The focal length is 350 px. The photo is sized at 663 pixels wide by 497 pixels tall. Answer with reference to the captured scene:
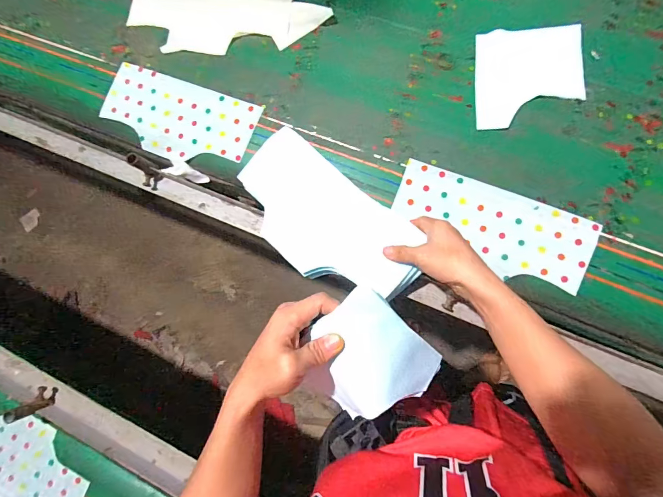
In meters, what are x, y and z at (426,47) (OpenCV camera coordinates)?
(0.151, -0.321, 0.558)

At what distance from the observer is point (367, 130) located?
1.845 ft

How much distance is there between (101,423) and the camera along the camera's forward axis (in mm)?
572

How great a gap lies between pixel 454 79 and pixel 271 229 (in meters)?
0.369

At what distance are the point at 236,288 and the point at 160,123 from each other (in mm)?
955

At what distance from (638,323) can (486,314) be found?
0.889ft

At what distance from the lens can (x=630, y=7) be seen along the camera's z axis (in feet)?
1.729

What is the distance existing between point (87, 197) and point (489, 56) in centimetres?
164.9

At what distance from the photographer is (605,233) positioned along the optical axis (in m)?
0.496

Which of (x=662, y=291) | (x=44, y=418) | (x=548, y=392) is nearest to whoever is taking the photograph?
(x=548, y=392)

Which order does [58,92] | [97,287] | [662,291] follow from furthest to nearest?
[97,287], [58,92], [662,291]

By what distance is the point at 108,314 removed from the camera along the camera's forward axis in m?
1.505

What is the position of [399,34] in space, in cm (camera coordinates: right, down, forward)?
(11.0, -34.6, 56.5)

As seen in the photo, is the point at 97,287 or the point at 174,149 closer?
the point at 174,149

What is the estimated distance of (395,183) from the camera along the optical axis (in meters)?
0.543

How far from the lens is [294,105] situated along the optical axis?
584 millimetres

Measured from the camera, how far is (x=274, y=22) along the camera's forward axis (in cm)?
59.7

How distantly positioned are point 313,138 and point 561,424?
0.486 m

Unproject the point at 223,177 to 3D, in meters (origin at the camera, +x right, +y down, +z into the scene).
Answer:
(-0.185, -0.121, 0.596)

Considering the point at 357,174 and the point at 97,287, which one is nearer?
the point at 357,174

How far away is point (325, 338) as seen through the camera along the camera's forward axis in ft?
1.085

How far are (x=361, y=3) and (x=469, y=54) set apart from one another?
0.196 metres

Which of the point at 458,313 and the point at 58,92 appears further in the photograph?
the point at 58,92
